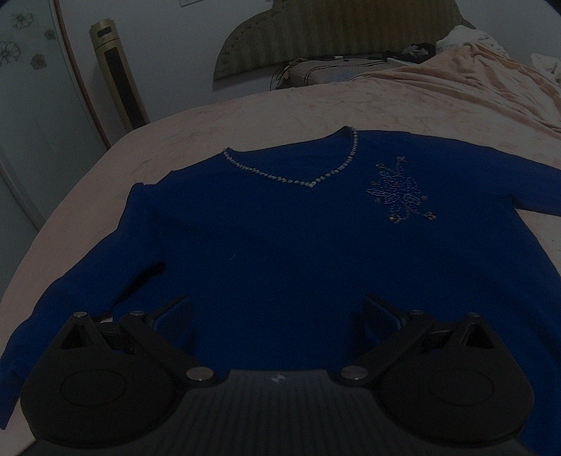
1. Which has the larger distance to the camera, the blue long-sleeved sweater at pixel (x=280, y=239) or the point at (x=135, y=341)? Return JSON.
{"estimate": "blue long-sleeved sweater at pixel (x=280, y=239)"}
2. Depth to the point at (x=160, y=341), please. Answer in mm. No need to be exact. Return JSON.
{"estimate_mm": 74}
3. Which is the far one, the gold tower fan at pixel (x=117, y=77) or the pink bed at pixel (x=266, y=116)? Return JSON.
{"estimate": "gold tower fan"}
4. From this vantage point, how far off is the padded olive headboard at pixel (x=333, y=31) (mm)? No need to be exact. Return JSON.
{"estimate_mm": 1122}
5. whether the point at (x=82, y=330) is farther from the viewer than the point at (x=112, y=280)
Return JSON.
{"estimate": false}
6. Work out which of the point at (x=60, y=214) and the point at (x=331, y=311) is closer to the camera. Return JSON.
{"estimate": "point at (x=331, y=311)"}
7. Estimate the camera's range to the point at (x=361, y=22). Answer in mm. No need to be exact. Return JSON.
{"estimate_mm": 1097}
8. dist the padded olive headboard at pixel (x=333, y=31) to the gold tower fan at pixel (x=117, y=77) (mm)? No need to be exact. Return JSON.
{"estimate_mm": 1138}
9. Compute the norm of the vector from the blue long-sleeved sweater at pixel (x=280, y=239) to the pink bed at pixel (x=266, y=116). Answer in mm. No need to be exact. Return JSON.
{"estimate_mm": 326}
